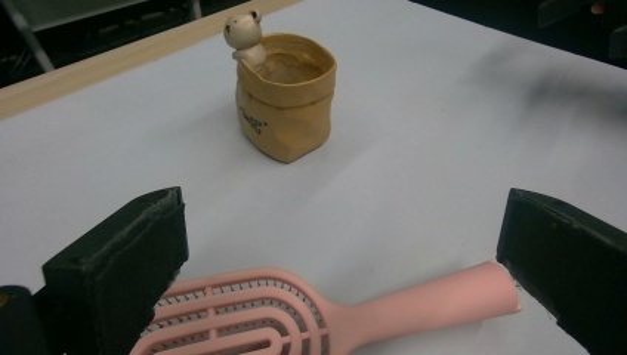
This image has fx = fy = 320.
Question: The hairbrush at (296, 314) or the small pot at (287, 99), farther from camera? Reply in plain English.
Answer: Between the hairbrush at (296, 314) and the small pot at (287, 99), the one lying at greater depth is the small pot.

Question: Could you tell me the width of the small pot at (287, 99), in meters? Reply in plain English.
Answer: A gripper closing on the small pot at (287, 99) needs an opening of about 0.078m.

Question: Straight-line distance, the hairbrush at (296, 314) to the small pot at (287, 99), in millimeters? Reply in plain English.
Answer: From the hairbrush at (296, 314) to the small pot at (287, 99) it is 138mm.

